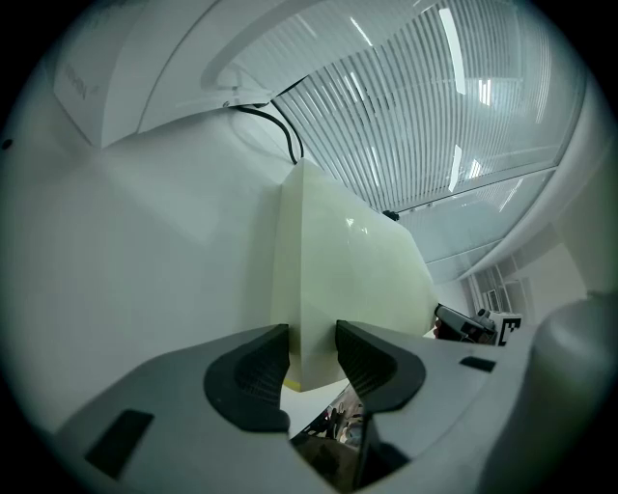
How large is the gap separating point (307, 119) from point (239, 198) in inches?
14.75

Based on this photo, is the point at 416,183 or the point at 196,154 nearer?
the point at 196,154

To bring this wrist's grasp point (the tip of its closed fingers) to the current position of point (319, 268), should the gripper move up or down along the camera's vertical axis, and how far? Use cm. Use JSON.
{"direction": "up", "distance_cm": 3.7}

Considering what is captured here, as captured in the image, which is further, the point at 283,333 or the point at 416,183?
the point at 416,183

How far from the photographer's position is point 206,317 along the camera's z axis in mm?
84

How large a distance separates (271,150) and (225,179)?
0.133m

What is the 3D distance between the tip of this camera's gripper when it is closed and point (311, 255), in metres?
0.050

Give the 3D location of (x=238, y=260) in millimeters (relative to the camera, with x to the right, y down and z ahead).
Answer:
(-64, 11, 122)

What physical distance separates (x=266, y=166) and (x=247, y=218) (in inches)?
4.06

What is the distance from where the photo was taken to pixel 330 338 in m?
0.103

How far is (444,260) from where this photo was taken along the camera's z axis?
3.956 feet

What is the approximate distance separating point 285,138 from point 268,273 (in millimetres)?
311

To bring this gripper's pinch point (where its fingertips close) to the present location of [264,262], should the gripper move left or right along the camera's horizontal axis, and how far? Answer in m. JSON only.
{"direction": "left", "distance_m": 0.056}

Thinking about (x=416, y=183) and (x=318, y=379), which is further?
(x=416, y=183)

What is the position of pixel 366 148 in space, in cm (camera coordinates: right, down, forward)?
(18.6, -33.9, 41.4)

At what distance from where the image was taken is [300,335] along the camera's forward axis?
9.7 centimetres

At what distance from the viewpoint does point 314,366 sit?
9.2 cm

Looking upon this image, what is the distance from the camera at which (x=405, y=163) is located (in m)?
0.453

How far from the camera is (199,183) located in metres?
0.102

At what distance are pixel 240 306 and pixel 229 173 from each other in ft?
0.439

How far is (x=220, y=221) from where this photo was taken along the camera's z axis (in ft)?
0.377

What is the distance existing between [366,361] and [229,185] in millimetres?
180

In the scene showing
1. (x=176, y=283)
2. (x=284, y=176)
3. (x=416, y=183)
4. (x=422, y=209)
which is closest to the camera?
(x=176, y=283)

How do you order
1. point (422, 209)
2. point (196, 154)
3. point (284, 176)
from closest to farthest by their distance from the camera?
point (196, 154) < point (284, 176) < point (422, 209)

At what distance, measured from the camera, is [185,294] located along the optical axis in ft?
0.255

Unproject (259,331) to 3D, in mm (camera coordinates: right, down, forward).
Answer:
(-31, 50, 79)

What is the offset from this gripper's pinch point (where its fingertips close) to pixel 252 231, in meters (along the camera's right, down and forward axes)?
(-0.068, -0.072, 0.034)
